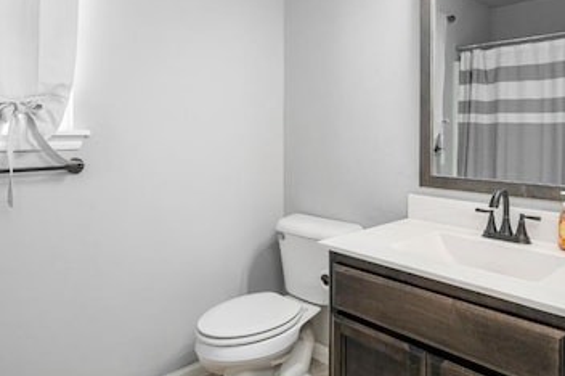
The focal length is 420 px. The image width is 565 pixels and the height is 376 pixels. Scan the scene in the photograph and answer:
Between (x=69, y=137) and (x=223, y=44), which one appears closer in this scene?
(x=69, y=137)

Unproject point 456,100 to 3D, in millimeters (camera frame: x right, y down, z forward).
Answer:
(727, -366, 1662)

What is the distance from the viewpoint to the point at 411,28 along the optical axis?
175 cm

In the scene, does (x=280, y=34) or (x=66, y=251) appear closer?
(x=66, y=251)

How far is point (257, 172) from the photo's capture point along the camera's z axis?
2.41m

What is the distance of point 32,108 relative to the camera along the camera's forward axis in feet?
5.34

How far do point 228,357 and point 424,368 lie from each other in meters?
0.80

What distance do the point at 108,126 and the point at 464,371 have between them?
161cm

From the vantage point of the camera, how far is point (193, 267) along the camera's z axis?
87.5 inches

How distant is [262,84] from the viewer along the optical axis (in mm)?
2358

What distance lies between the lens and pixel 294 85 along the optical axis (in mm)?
2370

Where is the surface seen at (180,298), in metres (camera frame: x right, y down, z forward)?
(-0.48, 0.51, 2.20)

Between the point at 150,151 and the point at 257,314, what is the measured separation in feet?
2.85

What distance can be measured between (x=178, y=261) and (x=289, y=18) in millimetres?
1436

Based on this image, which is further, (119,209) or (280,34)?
(280,34)

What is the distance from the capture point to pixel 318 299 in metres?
2.15

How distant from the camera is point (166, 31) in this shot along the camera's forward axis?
1975 millimetres

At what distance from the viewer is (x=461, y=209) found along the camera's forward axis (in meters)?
1.64

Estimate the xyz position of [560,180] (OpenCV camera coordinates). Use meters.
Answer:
(0.96, -0.03, 1.38)

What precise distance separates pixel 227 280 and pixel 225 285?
1.0 inches

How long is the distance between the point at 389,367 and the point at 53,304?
1308mm
